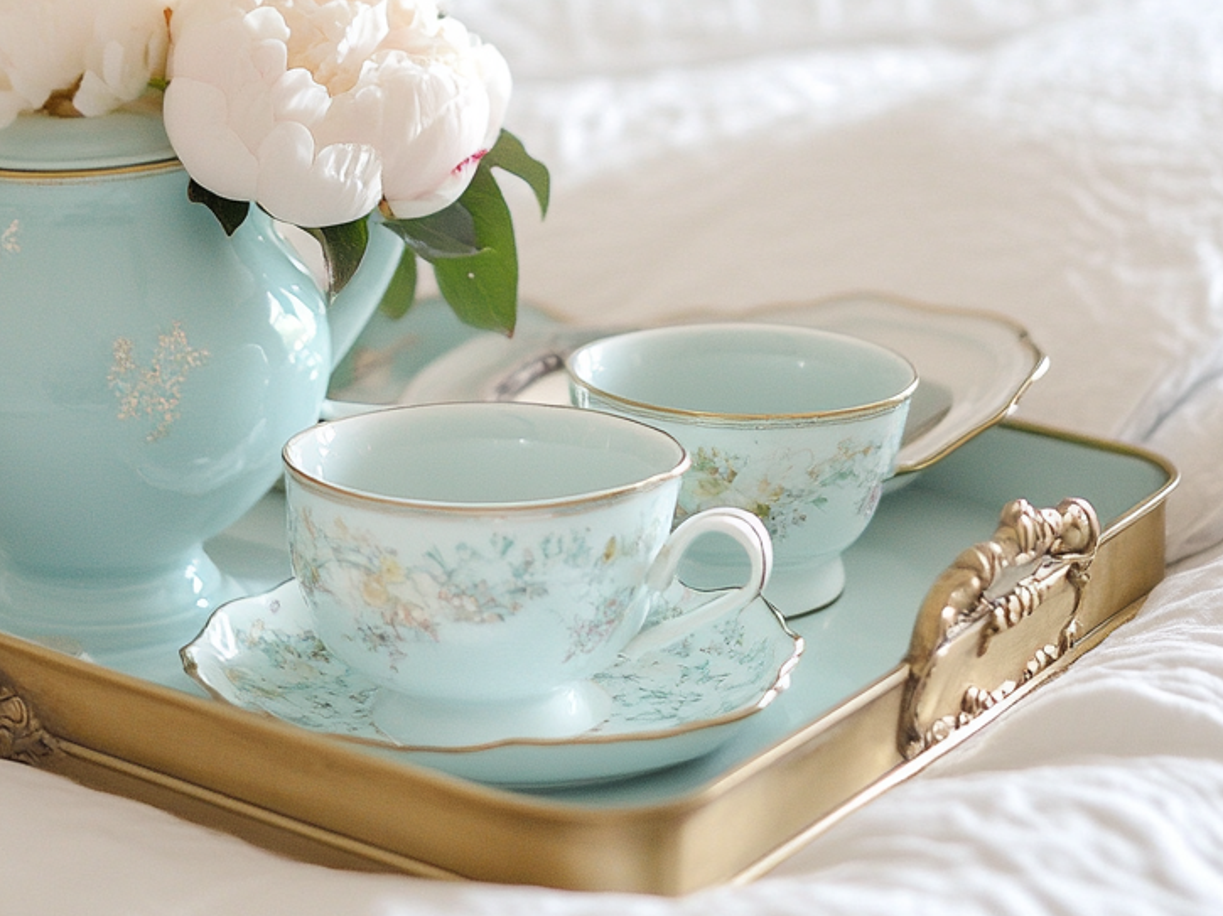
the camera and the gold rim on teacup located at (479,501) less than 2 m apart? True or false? true
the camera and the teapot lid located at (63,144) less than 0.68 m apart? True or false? false
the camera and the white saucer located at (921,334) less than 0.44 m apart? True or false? false
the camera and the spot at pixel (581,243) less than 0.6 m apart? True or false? false
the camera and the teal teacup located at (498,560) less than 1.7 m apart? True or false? true
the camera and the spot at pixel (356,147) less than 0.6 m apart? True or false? false
